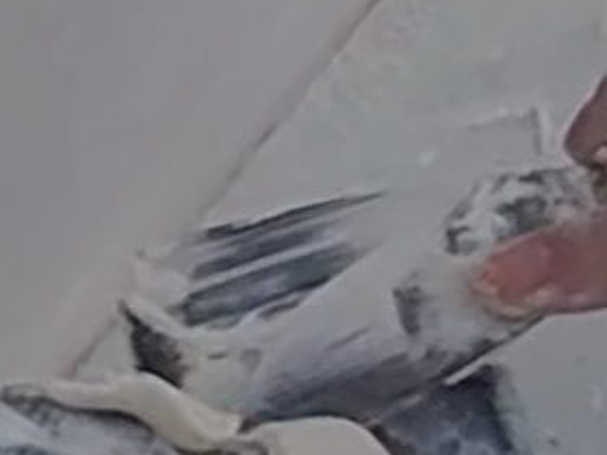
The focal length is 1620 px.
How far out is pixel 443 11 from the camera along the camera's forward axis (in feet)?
2.713

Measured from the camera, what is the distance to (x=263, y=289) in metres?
0.288

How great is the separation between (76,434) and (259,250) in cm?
4.8

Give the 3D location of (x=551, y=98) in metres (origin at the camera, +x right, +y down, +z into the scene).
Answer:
(0.121, -0.063, 0.808)

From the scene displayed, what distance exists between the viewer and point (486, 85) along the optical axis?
2.657 feet

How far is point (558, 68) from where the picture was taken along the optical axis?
821mm

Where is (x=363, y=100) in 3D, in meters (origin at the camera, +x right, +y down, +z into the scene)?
(0.028, -0.061, 0.791)

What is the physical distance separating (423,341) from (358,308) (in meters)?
0.013

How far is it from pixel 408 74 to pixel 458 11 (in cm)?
4.9

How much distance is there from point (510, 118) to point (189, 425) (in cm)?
55.3

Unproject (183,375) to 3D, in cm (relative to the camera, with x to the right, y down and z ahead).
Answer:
(-2.1, 2.6, 28.0)

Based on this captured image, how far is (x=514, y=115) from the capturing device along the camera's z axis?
0.805 meters

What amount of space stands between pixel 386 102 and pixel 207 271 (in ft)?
1.678

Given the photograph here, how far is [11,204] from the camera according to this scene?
0.497m

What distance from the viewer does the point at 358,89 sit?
791 mm

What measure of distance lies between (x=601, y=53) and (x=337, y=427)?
593 millimetres

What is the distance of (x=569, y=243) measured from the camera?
0.919ft

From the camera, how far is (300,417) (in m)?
0.277
